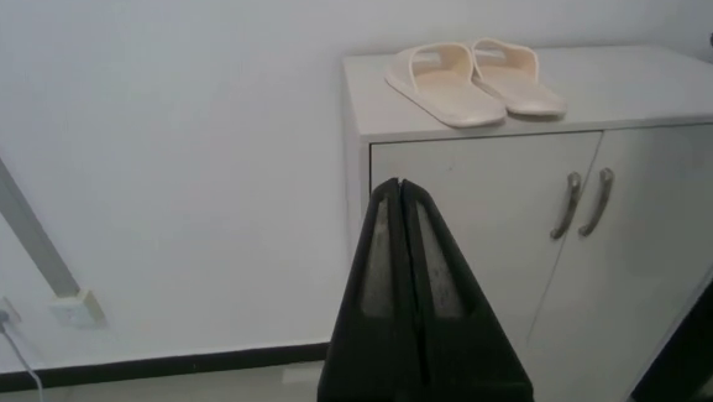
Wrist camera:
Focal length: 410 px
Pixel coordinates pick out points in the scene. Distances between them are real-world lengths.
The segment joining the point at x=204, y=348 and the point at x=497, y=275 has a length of 69 cm.
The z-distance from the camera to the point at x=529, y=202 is 42 cm.
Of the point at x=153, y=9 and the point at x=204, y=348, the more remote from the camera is the point at x=204, y=348.
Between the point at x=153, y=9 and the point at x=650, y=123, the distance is 60 cm.
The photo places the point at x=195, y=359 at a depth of 89 cm.
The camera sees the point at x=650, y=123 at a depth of 39 cm.
